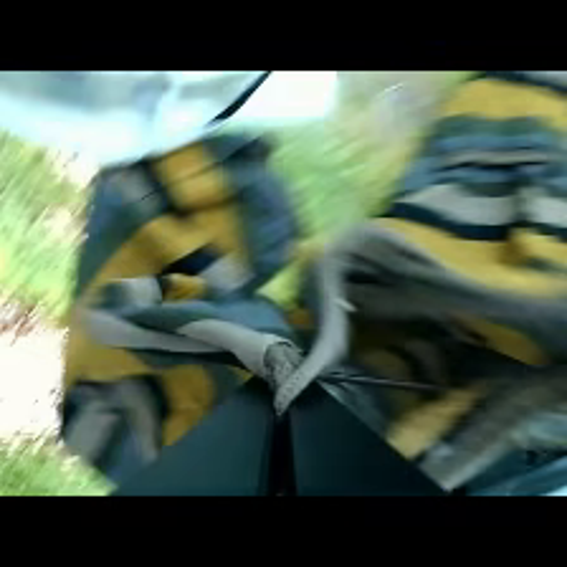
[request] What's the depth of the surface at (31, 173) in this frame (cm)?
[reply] roughly 38cm
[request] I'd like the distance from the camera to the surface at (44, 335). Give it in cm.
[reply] roughly 37cm
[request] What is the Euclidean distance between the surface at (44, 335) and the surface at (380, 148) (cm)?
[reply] roughly 28cm
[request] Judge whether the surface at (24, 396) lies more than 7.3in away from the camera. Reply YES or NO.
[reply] YES
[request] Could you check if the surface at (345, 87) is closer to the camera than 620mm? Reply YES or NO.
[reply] YES
